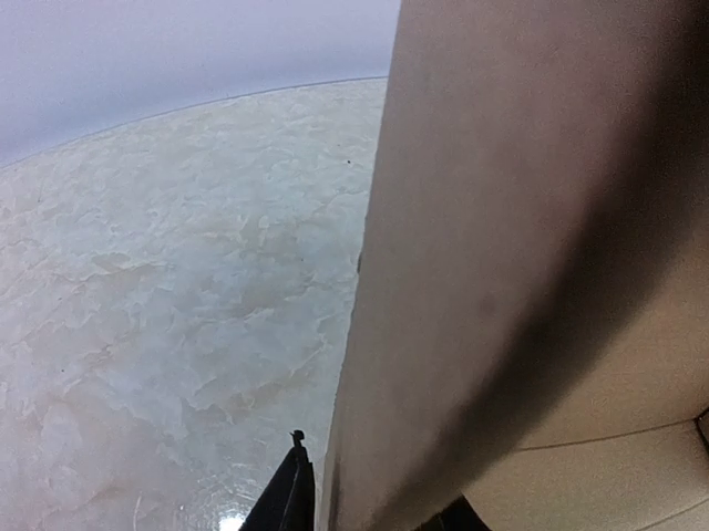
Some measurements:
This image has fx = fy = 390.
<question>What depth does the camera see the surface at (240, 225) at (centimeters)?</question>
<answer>26 cm</answer>
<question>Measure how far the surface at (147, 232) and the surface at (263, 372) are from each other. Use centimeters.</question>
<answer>13 cm</answer>
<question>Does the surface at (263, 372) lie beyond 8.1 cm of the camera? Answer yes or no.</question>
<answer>yes</answer>
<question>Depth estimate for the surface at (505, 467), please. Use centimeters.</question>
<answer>16 cm</answer>
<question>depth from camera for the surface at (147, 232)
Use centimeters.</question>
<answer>24 cm</answer>
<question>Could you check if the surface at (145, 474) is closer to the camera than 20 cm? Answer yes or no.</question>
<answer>yes</answer>
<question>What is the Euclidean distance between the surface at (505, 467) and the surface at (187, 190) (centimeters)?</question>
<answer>28 cm</answer>
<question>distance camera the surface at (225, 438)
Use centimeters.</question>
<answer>16 cm</answer>
